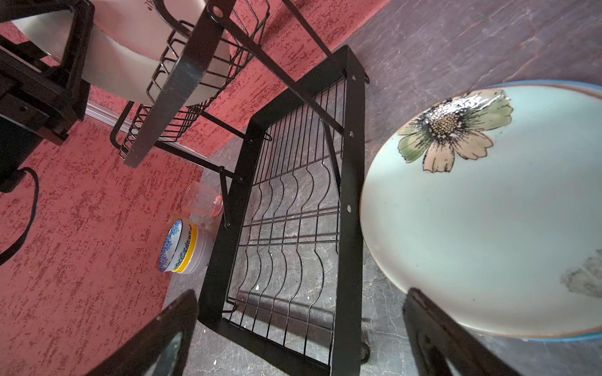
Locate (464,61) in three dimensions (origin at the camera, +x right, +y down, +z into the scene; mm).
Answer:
(205, -139, 259)

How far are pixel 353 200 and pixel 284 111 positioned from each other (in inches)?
11.92

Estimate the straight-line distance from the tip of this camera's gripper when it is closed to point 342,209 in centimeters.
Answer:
14.4

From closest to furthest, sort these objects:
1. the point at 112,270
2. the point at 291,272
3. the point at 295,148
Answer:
the point at 291,272 → the point at 295,148 → the point at 112,270

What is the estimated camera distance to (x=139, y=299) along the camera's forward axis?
68.8 centimetres

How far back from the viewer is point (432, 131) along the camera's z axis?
0.772ft

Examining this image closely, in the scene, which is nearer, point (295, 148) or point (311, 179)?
point (311, 179)

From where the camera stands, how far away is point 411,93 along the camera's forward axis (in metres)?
0.297

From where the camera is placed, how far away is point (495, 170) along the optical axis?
0.615ft

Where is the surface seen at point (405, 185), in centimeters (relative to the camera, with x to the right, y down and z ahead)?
(12.2, 0.4, 23.9)

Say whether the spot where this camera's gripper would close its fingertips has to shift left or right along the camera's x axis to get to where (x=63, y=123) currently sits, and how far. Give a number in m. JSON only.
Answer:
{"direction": "left", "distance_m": 0.178}

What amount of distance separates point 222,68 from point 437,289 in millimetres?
286

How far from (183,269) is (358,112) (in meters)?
0.489

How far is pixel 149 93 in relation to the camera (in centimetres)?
19.3

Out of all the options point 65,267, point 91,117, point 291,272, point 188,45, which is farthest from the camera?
point 91,117

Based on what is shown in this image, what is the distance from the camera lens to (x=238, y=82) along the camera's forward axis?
613mm

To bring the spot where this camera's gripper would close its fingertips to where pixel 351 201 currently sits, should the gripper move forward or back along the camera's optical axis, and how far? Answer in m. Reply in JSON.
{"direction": "forward", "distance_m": 0.148}

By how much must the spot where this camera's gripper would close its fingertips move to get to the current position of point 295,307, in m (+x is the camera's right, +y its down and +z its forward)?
(-0.001, 0.118, 0.211)

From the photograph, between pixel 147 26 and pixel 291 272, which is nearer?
pixel 147 26

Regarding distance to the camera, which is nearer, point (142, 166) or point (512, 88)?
point (512, 88)

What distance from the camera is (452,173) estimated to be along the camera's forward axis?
211 mm

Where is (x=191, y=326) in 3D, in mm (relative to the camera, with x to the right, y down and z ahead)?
(-47, 60, 93)

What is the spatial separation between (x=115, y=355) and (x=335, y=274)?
0.249 meters

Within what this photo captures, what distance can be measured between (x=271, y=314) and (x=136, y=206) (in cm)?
68.9

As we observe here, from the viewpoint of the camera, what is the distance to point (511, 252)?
16.5cm

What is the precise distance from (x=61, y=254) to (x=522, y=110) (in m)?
0.985

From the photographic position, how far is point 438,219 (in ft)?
0.681
